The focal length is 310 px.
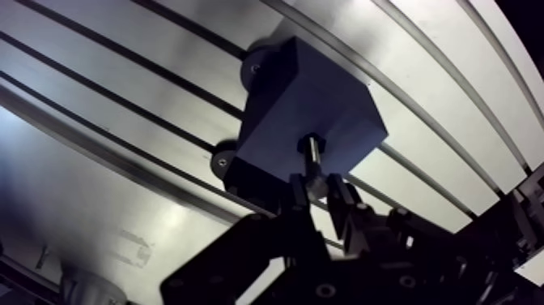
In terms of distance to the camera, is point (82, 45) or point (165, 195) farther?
point (165, 195)

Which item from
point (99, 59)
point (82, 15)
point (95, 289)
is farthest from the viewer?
point (95, 289)

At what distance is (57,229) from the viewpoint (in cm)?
41.4

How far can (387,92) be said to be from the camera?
247 mm

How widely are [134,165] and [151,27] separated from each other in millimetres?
160

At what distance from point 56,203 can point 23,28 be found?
0.25 metres

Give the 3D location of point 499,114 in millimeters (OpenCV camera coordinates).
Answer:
(243, -41, 244)

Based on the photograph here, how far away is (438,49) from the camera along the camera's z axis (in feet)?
0.72

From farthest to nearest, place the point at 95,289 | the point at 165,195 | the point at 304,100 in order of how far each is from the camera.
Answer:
the point at 95,289 > the point at 165,195 > the point at 304,100

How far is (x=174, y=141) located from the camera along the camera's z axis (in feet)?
0.98

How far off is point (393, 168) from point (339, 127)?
143mm

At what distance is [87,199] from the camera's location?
35.1 centimetres

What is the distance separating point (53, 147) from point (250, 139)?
250 mm

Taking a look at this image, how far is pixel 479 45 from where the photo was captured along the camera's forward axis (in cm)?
20.5

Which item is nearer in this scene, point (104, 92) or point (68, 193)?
point (104, 92)

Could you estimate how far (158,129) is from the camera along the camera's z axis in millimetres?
290

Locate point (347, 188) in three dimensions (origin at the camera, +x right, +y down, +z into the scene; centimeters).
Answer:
(4.6, 1.7, 15.8)

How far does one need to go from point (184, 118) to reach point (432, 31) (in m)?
0.23

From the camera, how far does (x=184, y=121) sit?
0.28m

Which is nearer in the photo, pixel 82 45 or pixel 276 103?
pixel 276 103

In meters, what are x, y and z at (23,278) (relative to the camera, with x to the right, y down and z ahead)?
(-0.601, 0.312, 0.574)

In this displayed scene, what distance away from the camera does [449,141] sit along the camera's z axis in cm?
27.9

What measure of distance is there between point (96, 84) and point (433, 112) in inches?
12.61
